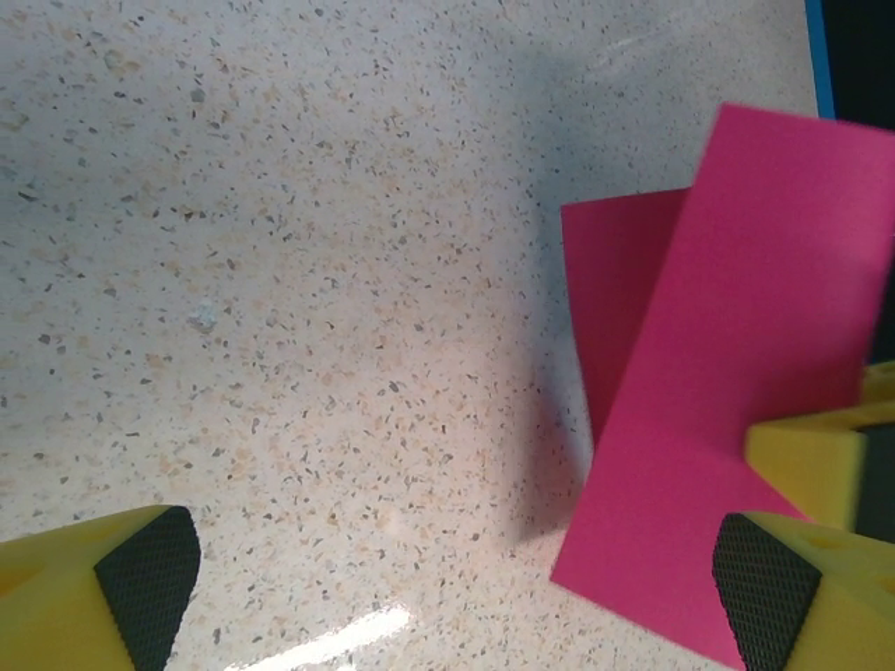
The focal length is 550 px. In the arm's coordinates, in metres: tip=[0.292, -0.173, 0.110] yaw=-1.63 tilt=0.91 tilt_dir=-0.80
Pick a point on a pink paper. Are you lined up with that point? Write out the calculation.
Pink paper: at (757, 329)
Going straight down, the gripper lands at: (244, 481)
Offset right in the image ≈ 0.134 m
Offset up in the image ≈ 0.050 m
Image right, in the arm's axes = (cos(yaw), sin(yaw)) = (cos(-1.63), sin(-1.63)) = (-0.059, -0.998)
Image up, in the arm's axes = (-sin(yaw), cos(yaw)) = (0.998, -0.059)
Move = offset right × image right + offset up × image up = 0.134 × (-0.059, -0.998) + 0.050 × (0.998, -0.059) = (0.042, -0.137) m
Goal = tip + move = (0.292, -0.173) + (0.042, -0.137) = (0.334, -0.310) m
Distance to move = √(0.042² + (-0.137)²) = 0.143 m
Lined up (within 0.02 m)? 0.143 ≥ 0.02, so no
